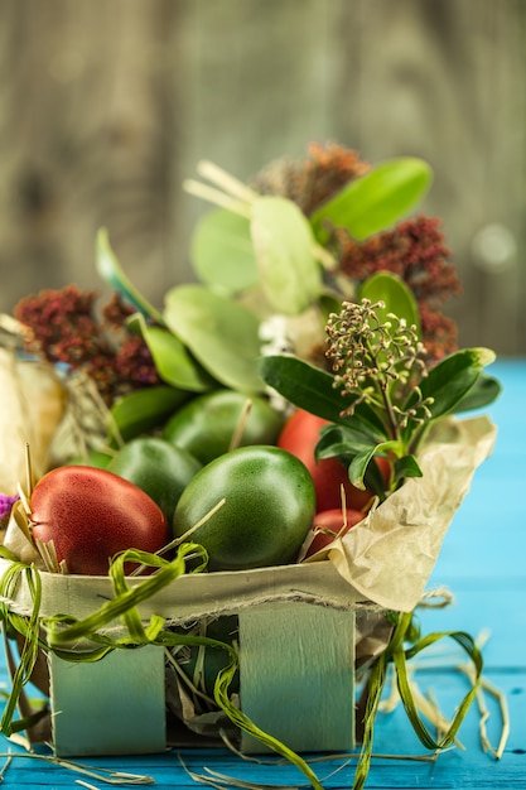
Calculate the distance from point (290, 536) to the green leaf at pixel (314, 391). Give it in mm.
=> 69mm
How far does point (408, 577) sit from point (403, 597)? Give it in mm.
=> 9mm
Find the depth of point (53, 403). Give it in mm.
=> 702mm
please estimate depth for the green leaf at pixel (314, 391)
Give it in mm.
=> 593mm
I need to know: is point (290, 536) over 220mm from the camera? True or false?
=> true
